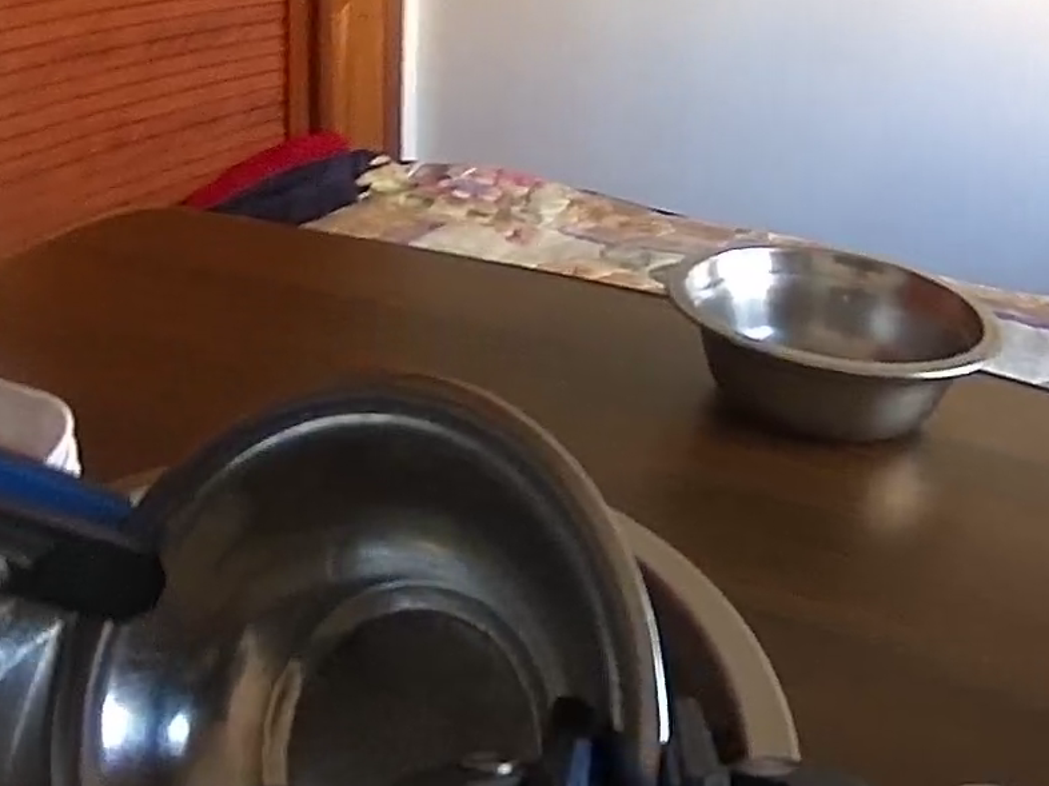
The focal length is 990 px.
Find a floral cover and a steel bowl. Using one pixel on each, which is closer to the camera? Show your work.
Floral cover: pixel (491, 215), depth ≈ 135.2 cm
Steel bowl: pixel (825, 311), depth ≈ 39.8 cm
Comparison: 39.8 < 135.2
Closer: steel bowl
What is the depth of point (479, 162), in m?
2.294
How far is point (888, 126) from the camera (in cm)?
188.1
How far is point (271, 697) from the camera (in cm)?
16.9
